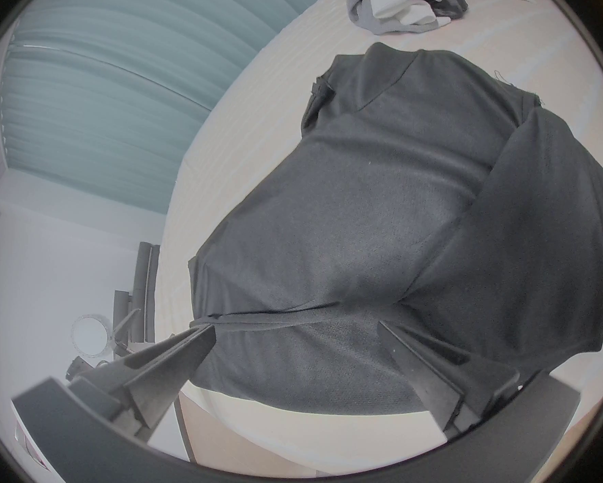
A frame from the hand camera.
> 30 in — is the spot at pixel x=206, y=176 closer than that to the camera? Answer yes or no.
Yes.
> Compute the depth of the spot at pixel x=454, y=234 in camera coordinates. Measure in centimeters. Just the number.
9.8
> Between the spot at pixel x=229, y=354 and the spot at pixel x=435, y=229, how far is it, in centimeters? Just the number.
28.9
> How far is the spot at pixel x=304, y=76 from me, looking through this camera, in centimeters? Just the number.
26.3
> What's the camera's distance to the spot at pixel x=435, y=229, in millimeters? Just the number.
108
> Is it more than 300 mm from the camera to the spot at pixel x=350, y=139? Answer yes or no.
No.
